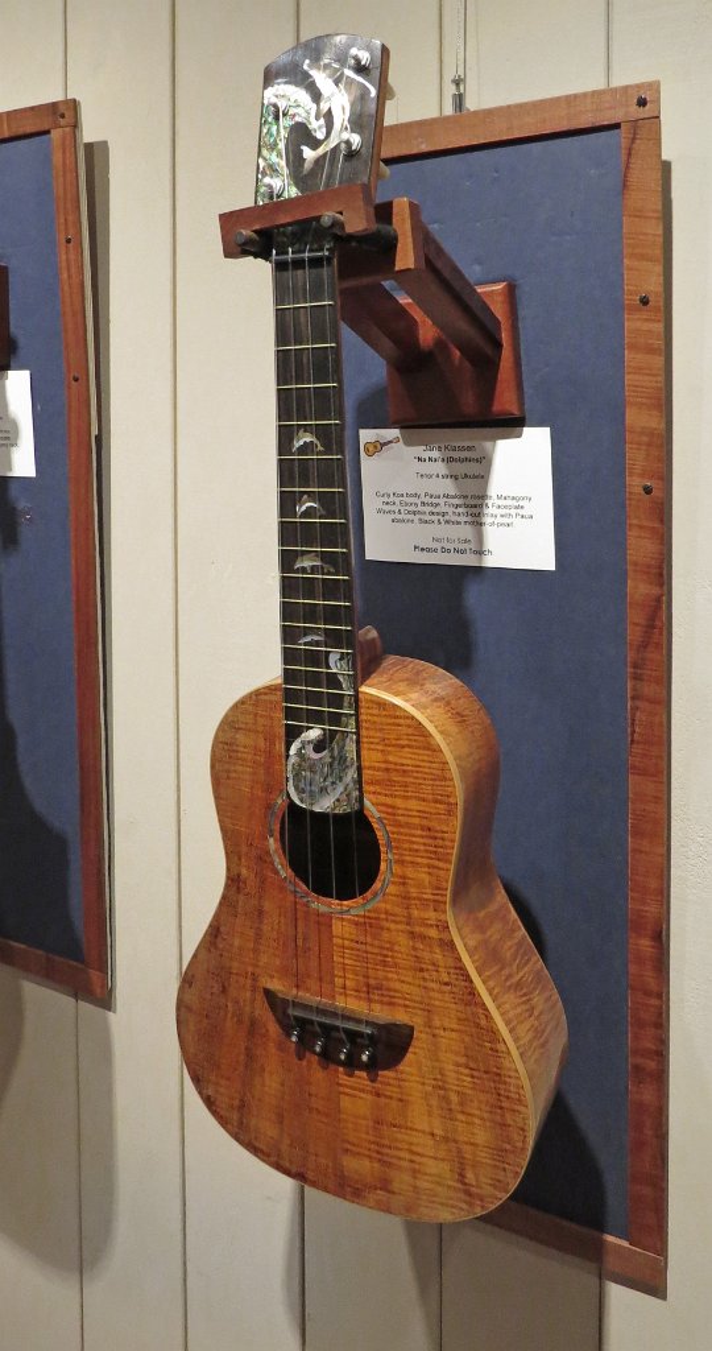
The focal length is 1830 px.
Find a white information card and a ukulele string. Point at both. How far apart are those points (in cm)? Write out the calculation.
White information card: at (458, 496), depth ≈ 113.5 cm
Ukulele string: at (339, 483), depth ≈ 100.7 cm
Gap in the image plane ≈ 7.3 cm
Depth gap = 113.5 - 100.7 = 12.8 cm
Distance = √(gap in the image plane² + depth gap²) = √(7.3² + 12.8²) = 14.7 cm
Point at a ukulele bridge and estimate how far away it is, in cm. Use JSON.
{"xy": [340, 1032], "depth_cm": 103.5}
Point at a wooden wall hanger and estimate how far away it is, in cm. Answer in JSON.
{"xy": [418, 325], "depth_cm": 110.6}
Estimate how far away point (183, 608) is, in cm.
132.1
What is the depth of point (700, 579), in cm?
108.6
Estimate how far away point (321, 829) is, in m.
1.033
